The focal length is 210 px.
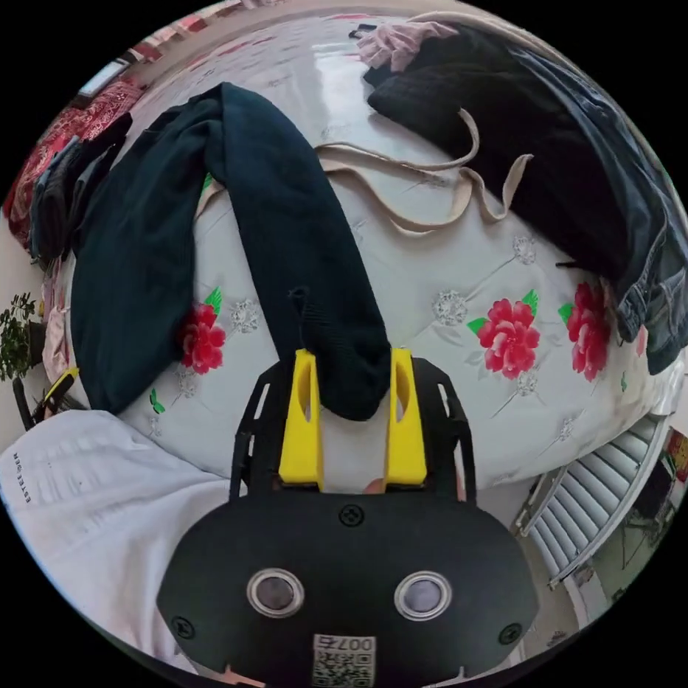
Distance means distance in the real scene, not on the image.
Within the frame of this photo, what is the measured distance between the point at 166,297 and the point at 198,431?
232 mm

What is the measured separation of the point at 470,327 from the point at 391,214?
0.167 meters

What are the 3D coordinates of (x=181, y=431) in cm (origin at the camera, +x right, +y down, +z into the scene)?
(-30.6, 16.0, 29.5)

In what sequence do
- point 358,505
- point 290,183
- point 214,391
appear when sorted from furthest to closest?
point 214,391, point 290,183, point 358,505

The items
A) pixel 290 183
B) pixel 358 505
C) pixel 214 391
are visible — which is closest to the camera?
pixel 358 505

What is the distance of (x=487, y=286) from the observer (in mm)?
221

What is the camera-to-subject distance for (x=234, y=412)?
0.905 feet

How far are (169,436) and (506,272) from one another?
2.090 ft

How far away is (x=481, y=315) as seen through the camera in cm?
22.6

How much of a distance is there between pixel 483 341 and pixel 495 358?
30 mm

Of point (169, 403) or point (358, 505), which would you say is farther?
point (169, 403)

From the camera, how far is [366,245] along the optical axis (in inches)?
9.14

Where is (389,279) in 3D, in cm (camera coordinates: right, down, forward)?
(5.4, -7.6, 23.4)

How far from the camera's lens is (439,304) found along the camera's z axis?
0.231m

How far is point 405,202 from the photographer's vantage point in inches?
8.57

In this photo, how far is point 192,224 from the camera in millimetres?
244

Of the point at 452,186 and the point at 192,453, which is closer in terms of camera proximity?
the point at 452,186

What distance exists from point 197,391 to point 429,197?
1.429 feet

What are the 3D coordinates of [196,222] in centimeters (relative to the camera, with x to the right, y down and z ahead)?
(-23.4, -19.8, 24.8)

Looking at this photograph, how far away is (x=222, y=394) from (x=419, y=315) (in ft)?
0.971

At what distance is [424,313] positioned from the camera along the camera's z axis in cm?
23.5

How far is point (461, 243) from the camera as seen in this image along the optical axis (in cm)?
21.8

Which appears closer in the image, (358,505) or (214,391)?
(358,505)
